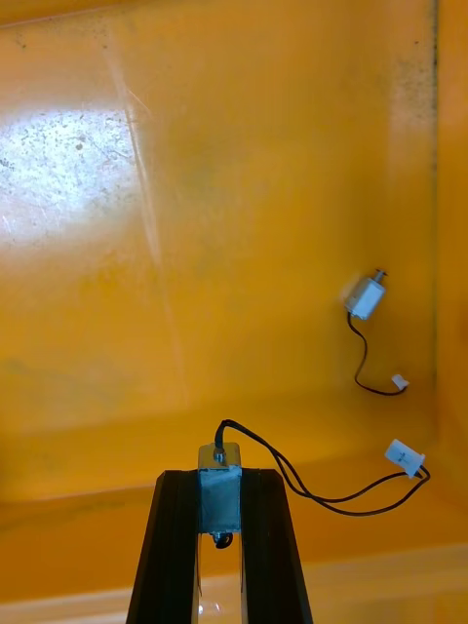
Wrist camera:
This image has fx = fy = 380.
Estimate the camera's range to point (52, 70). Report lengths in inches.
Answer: Somewhere near 7.2 in.
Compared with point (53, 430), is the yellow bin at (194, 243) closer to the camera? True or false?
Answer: True.
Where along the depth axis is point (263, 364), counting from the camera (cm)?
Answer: That's 22.9 cm.
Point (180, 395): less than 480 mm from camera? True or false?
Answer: True.
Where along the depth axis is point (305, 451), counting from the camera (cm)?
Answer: Roughly 24.8 cm.
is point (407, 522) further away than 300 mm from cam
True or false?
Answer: False.
